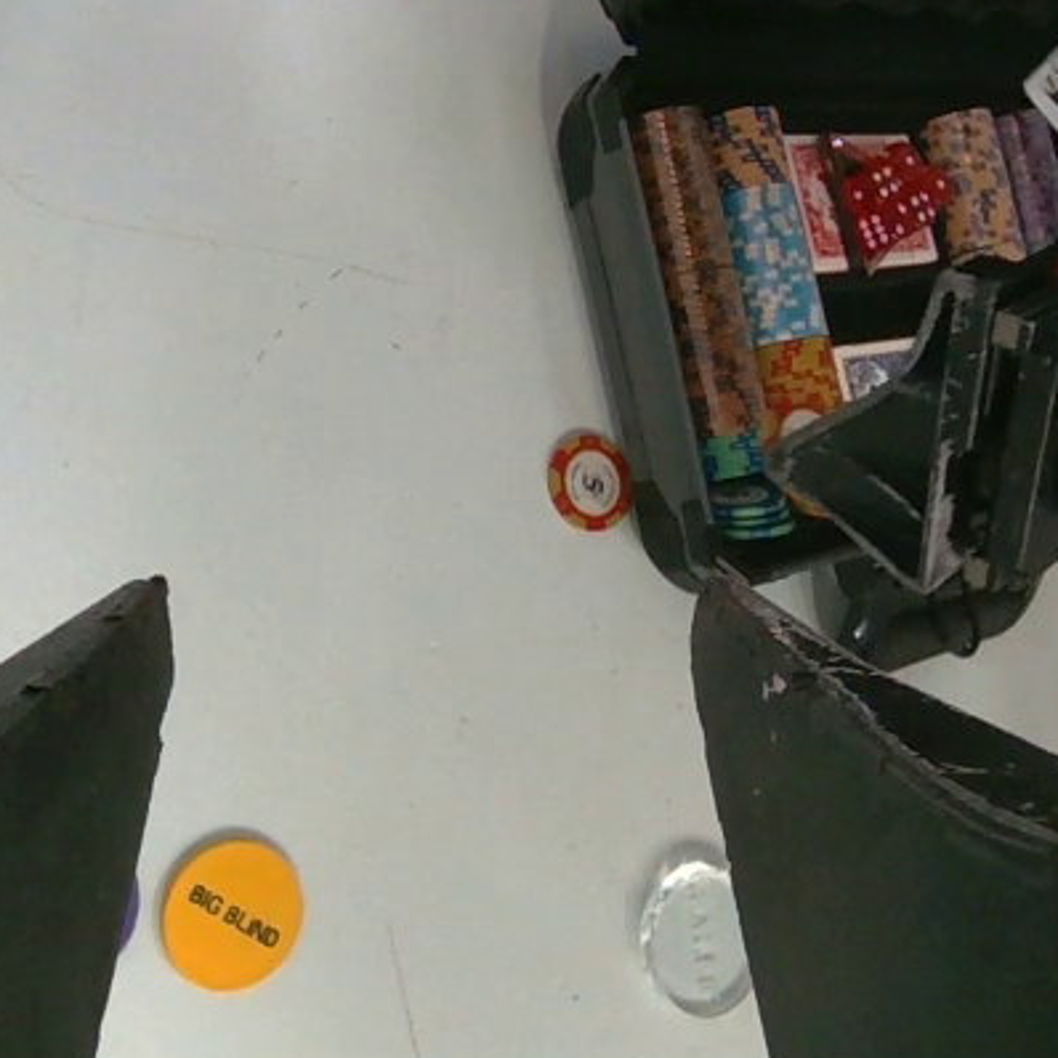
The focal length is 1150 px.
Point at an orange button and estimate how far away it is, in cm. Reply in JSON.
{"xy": [229, 897], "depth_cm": 37.6}
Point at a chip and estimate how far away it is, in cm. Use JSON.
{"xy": [591, 485], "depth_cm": 47.0}
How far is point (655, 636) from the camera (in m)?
0.475
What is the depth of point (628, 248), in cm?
45.2
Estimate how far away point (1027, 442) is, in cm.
30.6
